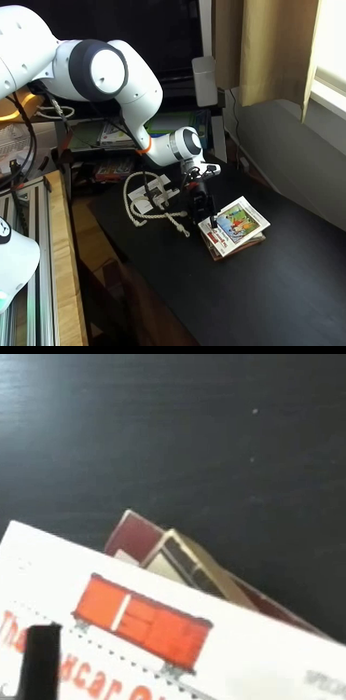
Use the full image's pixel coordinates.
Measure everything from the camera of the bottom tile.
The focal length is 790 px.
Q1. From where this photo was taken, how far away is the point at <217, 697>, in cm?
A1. ~17.0 centimeters

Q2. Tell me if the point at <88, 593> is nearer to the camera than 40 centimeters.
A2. yes

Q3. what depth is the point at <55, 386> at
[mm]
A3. ~316 millimeters

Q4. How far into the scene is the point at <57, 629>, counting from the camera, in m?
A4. ~0.153 meters

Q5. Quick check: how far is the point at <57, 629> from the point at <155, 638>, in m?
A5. ~0.040 meters

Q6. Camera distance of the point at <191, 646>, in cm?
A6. ~18.0 centimeters

